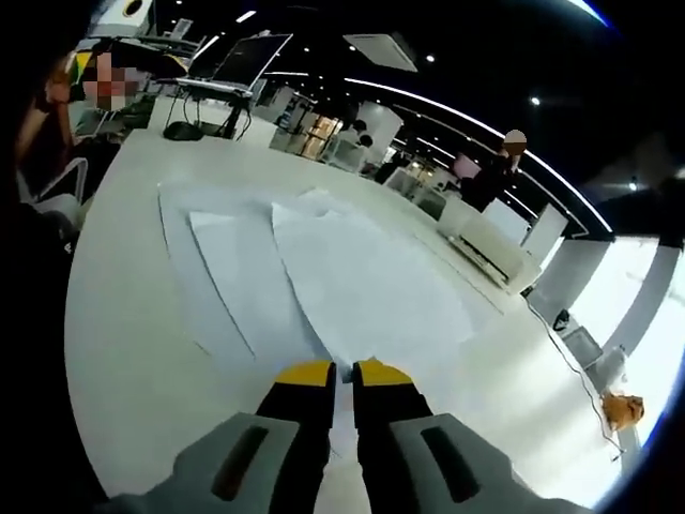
Operator: how much behind the point at (313, 341) is the point at (454, 336)
Report lengths in cm. A rough figure will do. Say it as you would aloud.
Robot: eight centimetres
Operator: Estimate depth: the point at (177, 229). Report lengths in cm. A rough figure will do. Say it as you would aloud.
Robot: fourteen centimetres
Operator: Let me check the distance from the point at (373, 379) to the point at (177, 229). Report lengths in cm. A rough figure will do. Say it as you would aloud.
Robot: seventeen centimetres
